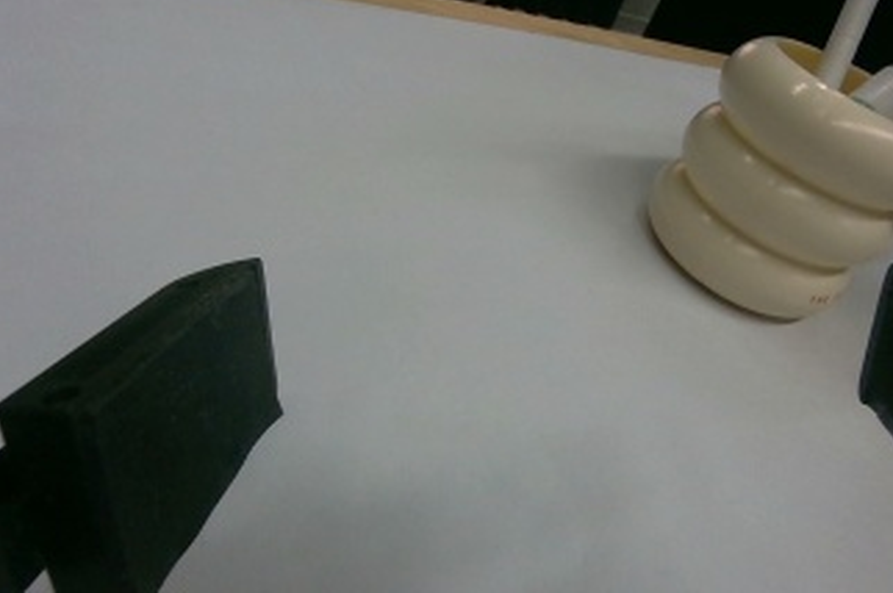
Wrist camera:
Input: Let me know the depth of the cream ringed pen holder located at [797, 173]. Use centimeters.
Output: 23.7
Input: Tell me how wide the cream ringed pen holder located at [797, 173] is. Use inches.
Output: 3.8
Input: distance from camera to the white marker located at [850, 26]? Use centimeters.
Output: 26.0
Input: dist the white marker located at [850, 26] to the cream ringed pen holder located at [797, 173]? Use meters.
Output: 0.080
